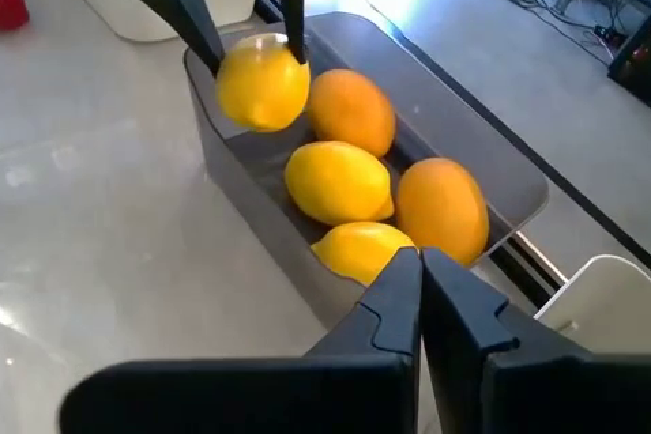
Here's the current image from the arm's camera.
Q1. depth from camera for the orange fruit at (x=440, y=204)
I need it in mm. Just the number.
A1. 262

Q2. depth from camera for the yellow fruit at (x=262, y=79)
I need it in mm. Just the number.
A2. 240

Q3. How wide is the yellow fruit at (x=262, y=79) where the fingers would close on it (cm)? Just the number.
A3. 5.0

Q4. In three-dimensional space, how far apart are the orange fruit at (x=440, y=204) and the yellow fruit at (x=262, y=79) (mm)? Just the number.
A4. 123

